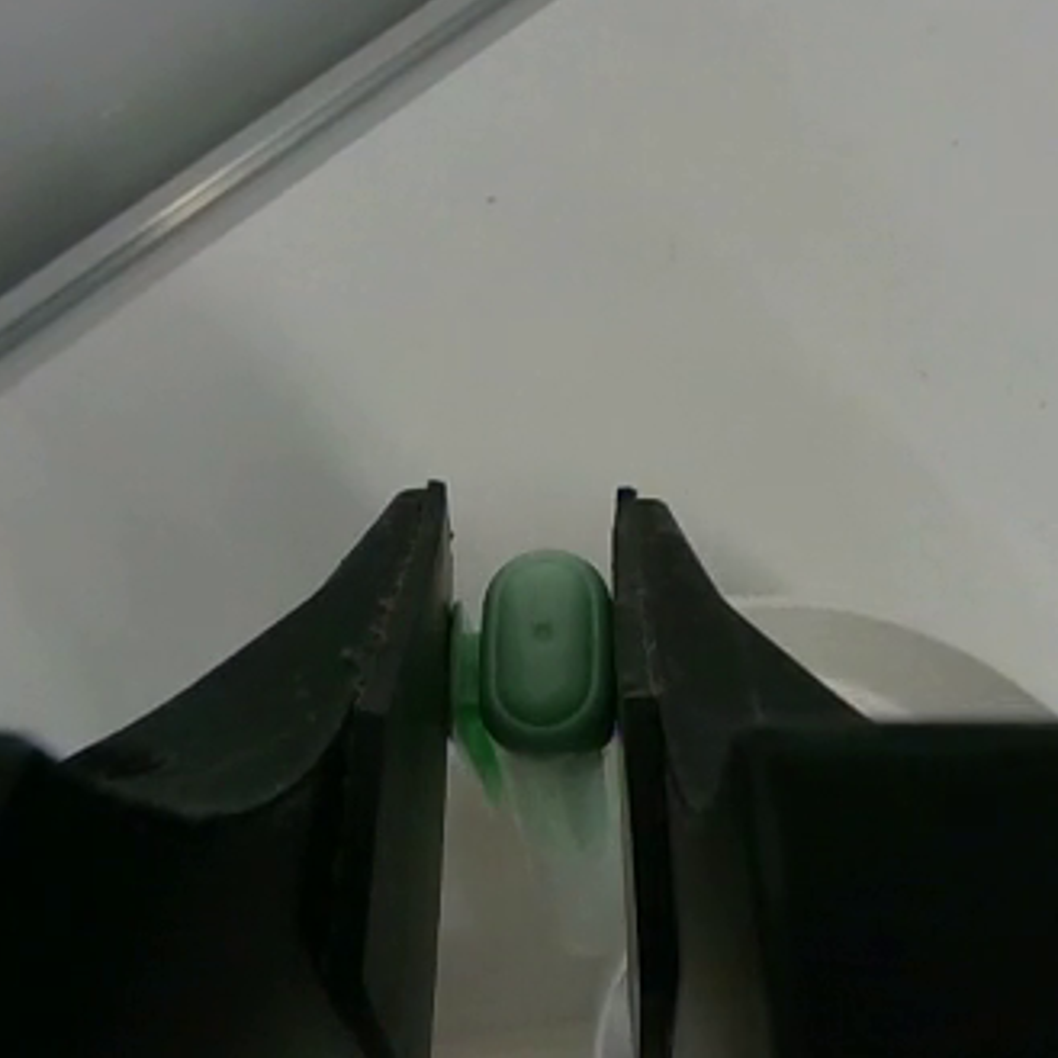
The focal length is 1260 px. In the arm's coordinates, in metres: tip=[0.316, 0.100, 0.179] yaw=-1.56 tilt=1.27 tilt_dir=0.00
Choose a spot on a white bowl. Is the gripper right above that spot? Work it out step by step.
White bowl: at (911, 664)
Spot straight below the gripper: (550, 722)
Gap right in the picture ≈ 0.067 m
Gap up in the picture ≈ -0.001 m
Picture right, in the arm's axes = (cos(yaw), sin(yaw)) = (cos(-1.56), sin(-1.56)) = (0.011, -1.000)
Picture up, in the arm's axes = (-sin(yaw), cos(yaw)) = (1.000, 0.011)
Move = gap right · picture right + gap up · picture up = 0.067 · (0.011, -1.000) + (-0.001) · (1.000, 0.011) = (0.000, -0.067) m
New position = tip + move = (0.316, 0.100) + (0.000, -0.067) = (0.316, 0.033) m
Length of the move = √(0.000² + (-0.067)²) = 0.067 m
Lined up (within 0.02 m)? 0.067 ≥ 0.02, so no
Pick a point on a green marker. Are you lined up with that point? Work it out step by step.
Green marker: at (545, 651)
Spot straight below the gripper: (550, 722)
Gap right in the picture ≈ 0.001 m
Gap up in the picture ≈ -0.018 m (measured in the arm's xy plane; from this camera angle, the point appears above the landing spot)
Picture right, in the arm's axes = (cos(yaw), sin(yaw)) = (cos(-1.56), sin(-1.56)) = (0.011, -1.000)
Picture up, in the arm's axes = (-sin(yaw), cos(yaw)) = (1.000, 0.011)
Move = gap right · picture right + gap up · picture up = 0.001 · (0.011, -1.000) + (-0.018) · (1.000, 0.011) = (-0.018, -0.001) m
New position = tip + move = (0.316, 0.100) + (-0.018, -0.001) = (0.298, 0.099) m
Length of the move = √((-0.018)² + (-0.001)²) = 0.018 m
Lined up (within 0.02 m)? 0.018 < 0.02, so yes
